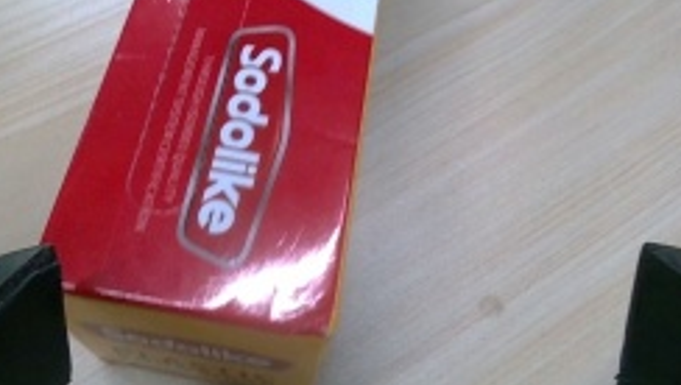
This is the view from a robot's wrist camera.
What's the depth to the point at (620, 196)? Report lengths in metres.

0.182 m

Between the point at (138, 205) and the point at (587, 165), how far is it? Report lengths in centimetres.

13.4 cm

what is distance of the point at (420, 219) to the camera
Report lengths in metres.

0.169 m

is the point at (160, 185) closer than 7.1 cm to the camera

no

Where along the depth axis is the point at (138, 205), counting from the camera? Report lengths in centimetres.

10.8 cm

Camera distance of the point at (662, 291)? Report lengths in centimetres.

9.0 cm

